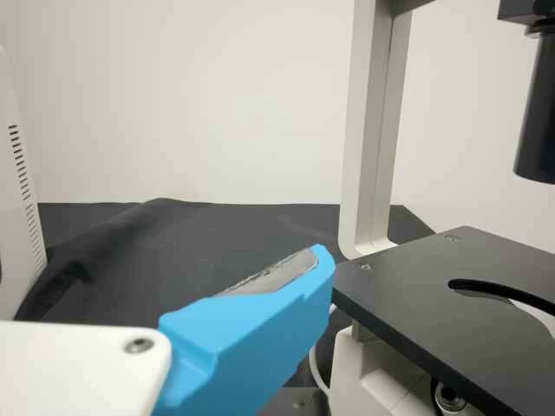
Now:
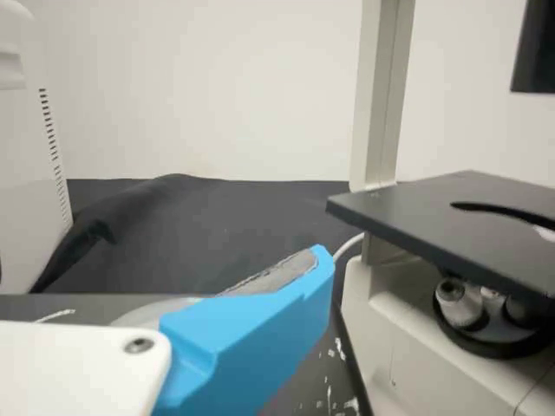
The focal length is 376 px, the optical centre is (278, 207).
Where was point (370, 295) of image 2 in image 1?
[362, 375]
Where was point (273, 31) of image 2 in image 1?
[259, 55]
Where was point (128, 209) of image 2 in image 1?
[108, 243]
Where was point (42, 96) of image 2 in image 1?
[12, 133]
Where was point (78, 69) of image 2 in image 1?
[57, 93]
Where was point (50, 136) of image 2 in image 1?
[21, 173]
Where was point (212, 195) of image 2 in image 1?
[198, 224]
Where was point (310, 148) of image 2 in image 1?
[299, 173]
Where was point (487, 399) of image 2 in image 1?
out of view
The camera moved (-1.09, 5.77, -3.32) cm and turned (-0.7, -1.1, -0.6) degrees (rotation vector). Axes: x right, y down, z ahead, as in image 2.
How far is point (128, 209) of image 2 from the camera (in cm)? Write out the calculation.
Match in image 1: (108, 243)
Lens distortion: small
Without the rotation = (108, 243) rotated by (0.7, 1.1, 0.6) degrees = (116, 236)
Parallax in y = 236 - 209 = 27 px
Pixels from centre = 236 - 207 = 29 px
Depth = (focal length * move down - pixels from centre * move ahead) / parallax = (376 * 5.77 - 29 * (-3.32)) / 27 = (2169.52 - (-96.28)) / 27 = 2265.8 / 27 = 83.9 cm
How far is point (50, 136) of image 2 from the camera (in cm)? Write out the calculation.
Match in image 1: (21, 173)
Lens distortion: small
Without the rotation = (21, 173) rotated by (0.7, 1.1, 0.6) degrees = (32, 166)
Parallax in y = 166 - 136 = 30 px
Pixels from centre = 166 - 207 = -41 px
Depth = (focal length * move down - pixels from centre * move ahead) / parallax = (376 * 5.77 - (-41) * (-3.32)) / 30 = (2169.52 - 136.12) / 30 = 2033.4 / 30 = 67.8 cm
